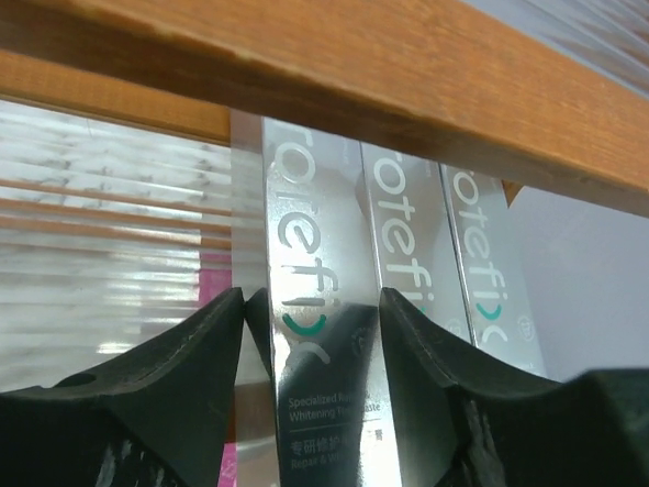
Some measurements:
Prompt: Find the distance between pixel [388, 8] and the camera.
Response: about 2.0 in

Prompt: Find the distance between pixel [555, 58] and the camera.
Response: about 2.7 in

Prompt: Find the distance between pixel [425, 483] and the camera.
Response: about 3.4 in

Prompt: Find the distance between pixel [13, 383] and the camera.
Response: about 9.8 in

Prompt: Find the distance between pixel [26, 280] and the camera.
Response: about 10.6 in

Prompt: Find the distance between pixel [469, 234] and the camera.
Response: about 7.6 in

